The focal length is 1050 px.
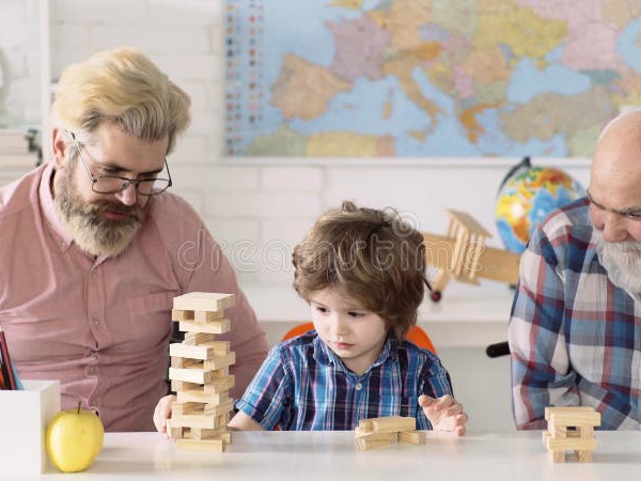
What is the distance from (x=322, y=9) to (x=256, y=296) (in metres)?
0.99

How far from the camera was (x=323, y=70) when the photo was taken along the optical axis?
3.55 m

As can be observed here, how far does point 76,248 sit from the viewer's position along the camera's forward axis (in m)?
2.28

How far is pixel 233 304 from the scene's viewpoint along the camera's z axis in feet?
5.65

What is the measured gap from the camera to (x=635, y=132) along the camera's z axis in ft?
6.58

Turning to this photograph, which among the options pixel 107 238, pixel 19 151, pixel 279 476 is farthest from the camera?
pixel 19 151

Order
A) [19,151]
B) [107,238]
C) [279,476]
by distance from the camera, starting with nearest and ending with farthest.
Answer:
[279,476] → [107,238] → [19,151]

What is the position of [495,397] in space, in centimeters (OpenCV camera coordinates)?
(57, 51, 342)

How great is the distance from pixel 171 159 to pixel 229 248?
1.20 feet

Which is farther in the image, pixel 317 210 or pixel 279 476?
pixel 317 210

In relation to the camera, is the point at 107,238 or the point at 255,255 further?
the point at 255,255

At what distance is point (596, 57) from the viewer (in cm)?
354

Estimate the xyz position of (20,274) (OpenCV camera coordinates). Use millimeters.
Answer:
(-638, 72, 2244)

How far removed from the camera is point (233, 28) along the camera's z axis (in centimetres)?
351

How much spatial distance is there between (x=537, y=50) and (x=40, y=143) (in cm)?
167

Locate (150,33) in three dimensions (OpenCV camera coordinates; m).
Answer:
(-0.57, -0.70, 3.54)

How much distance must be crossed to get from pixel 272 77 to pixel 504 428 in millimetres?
1397

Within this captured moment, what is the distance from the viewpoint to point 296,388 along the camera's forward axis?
6.65 ft

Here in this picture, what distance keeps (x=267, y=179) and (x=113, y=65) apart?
140cm

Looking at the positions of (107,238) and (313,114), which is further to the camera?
(313,114)

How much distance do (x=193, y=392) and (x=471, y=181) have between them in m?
2.08

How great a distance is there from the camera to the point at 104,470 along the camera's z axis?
1.57 m

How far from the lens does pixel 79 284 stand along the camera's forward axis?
2265 mm
